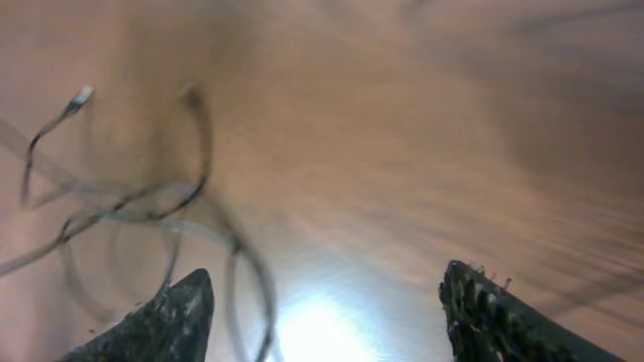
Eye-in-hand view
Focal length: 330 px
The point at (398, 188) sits twelve inches from the camera.
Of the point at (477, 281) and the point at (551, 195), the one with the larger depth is the point at (551, 195).
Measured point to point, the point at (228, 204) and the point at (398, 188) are seven inches apart.
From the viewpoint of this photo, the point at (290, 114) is fourteen inches away.
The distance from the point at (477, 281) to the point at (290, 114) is twelve inches.
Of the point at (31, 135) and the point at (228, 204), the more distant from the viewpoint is the point at (31, 135).
